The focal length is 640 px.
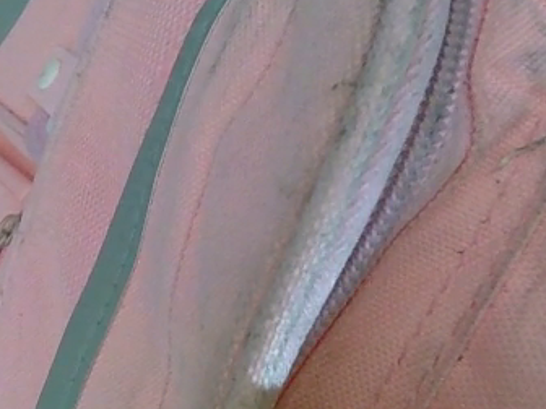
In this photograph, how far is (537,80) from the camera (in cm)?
11.2

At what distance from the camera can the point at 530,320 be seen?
10.2 centimetres

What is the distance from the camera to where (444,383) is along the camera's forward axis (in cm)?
10.3

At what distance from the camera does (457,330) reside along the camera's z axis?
0.104 m

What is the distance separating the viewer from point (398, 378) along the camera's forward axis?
0.101 meters

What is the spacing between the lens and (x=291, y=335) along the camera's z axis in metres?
0.079

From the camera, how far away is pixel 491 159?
10.8 cm

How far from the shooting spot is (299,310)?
0.080 metres

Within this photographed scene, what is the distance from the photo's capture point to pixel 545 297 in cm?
10.2
